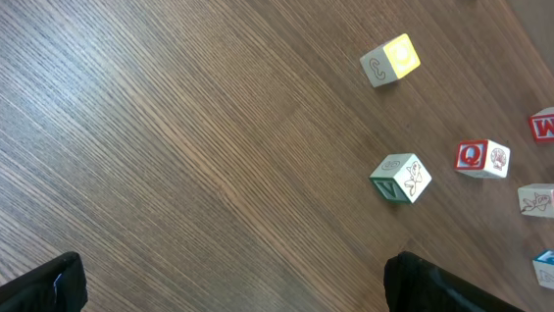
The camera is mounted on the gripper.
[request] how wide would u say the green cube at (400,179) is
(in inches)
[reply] 1.7
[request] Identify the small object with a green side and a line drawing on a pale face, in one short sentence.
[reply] It is a toy alphabet block.
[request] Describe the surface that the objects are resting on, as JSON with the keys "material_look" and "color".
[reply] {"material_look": "wood grain", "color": "brown"}
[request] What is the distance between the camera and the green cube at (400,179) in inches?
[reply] 10.1
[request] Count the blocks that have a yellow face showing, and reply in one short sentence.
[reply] There is one block with a yellow face showing.
